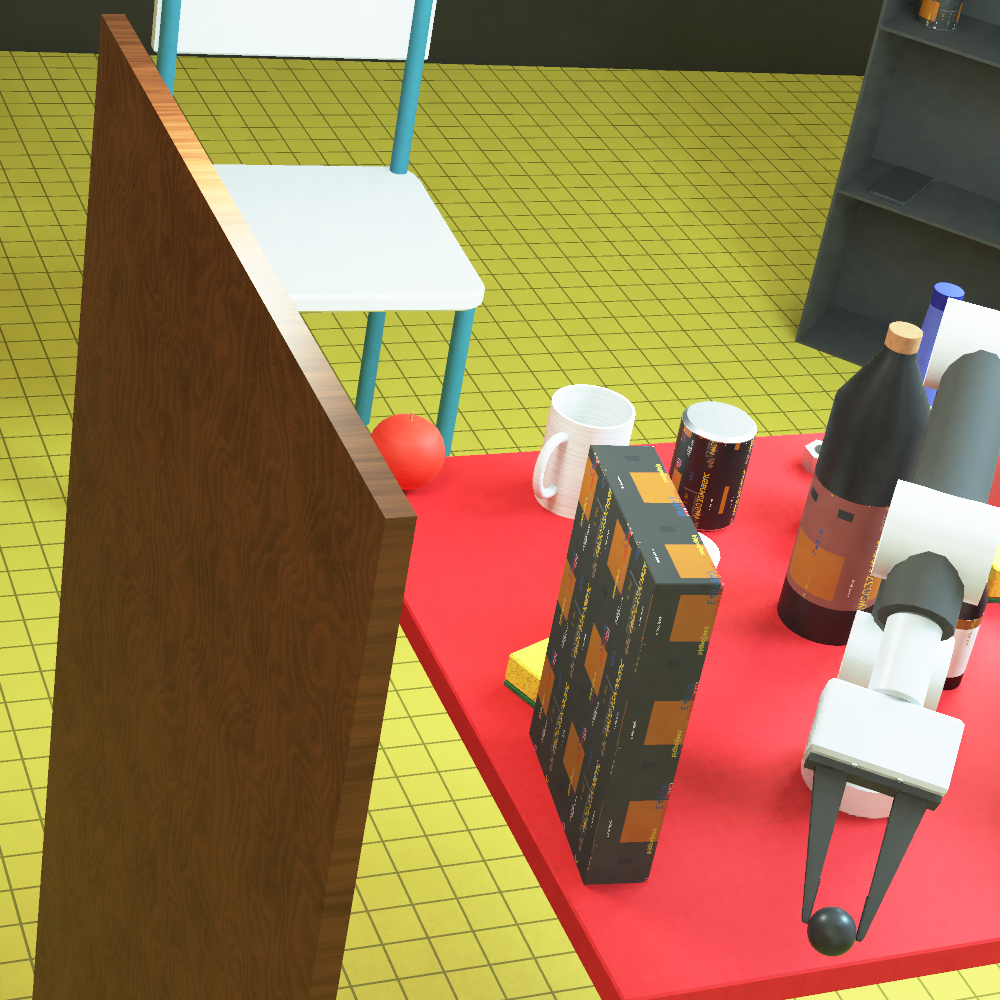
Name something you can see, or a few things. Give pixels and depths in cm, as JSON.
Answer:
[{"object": "bottle", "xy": [855, 491], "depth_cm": 204.0}, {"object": "box", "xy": [623, 662], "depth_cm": 170.7}]

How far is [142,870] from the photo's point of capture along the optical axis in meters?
1.99

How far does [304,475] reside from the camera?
1487 mm

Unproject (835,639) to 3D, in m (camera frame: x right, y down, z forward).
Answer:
(0.310, 0.129, 2.124)

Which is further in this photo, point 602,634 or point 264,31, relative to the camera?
point 264,31

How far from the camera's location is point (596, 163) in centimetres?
487.1

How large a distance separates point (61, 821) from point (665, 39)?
11.269 ft

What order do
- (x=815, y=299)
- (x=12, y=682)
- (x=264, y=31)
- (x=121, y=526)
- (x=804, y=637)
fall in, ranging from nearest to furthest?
(x=121, y=526) < (x=804, y=637) < (x=12, y=682) < (x=264, y=31) < (x=815, y=299)

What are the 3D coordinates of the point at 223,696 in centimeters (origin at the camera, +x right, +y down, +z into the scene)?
(-20.5, 14.6, 170.7)

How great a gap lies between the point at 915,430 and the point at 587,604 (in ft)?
1.29

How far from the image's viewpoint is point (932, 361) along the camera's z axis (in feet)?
6.04

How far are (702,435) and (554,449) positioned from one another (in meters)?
0.14

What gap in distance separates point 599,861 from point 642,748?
11.4cm

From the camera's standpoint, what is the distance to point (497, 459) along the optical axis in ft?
7.58

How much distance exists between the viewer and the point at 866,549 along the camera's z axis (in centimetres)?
207.1

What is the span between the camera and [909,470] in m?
2.04

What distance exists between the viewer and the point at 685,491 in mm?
2237

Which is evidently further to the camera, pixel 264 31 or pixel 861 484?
pixel 264 31
